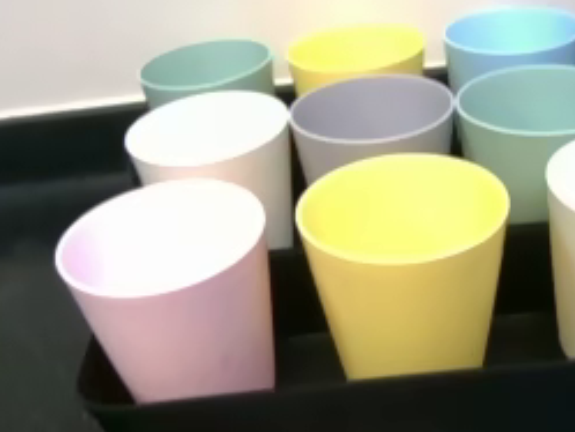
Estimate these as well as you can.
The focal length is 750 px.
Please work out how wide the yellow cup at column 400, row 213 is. Around 63 mm.
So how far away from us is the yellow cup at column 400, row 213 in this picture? Around 299 mm.
